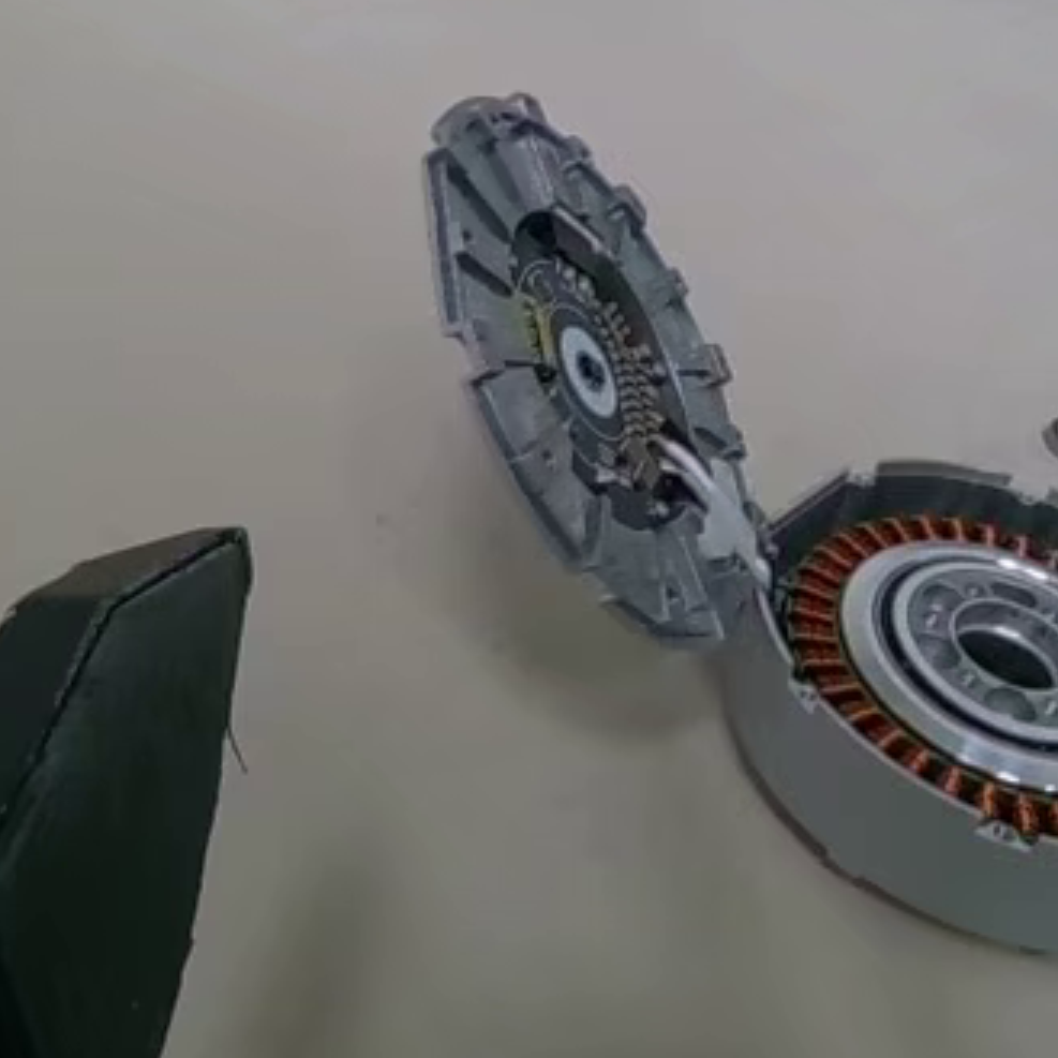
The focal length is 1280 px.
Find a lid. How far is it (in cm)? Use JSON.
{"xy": [599, 381], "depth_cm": 17.5}
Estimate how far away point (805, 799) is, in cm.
17.2
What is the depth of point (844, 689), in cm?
17.6
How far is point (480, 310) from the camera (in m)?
0.148
